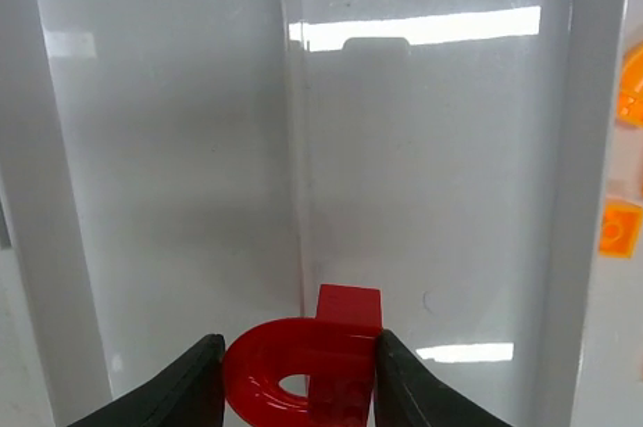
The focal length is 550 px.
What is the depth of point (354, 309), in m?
0.15
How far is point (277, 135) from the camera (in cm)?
17.1
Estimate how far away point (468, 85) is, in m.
0.16
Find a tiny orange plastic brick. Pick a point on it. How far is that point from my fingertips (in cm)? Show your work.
Where the fingertips would meet: at (300, 343), depth ≈ 14.9 cm
Tiny orange plastic brick: at (624, 216), depth ≈ 16.5 cm
Forward = object depth - fingertip depth = 16.5 - 14.9 = 1.6 cm
Right of the fingertips ≈ 9.8 cm
Down from the fingertips ≈ -3.6 cm
Straight-line distance = √(forward² + right² + down²) = √(1.6² + 9.8² + (-3.6)²) = 10.6 cm
